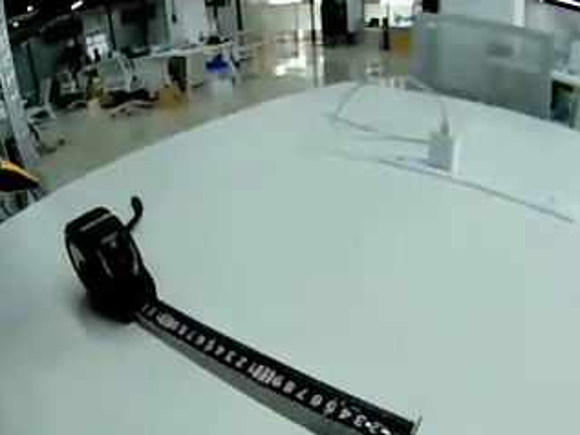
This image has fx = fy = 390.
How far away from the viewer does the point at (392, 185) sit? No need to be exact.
50 centimeters.
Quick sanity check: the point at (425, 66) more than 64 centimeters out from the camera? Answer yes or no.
Yes.
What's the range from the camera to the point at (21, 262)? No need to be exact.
40 centimeters.
